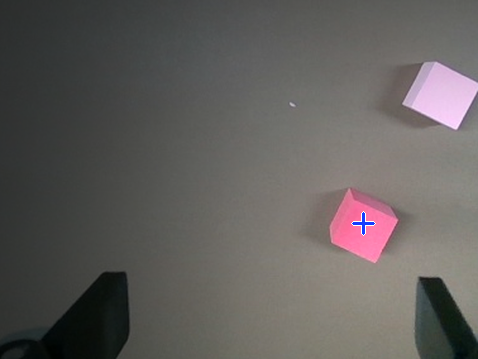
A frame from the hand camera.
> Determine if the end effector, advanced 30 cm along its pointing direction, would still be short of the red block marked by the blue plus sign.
Yes.
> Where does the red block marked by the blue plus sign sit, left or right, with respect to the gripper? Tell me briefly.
Looks like right.
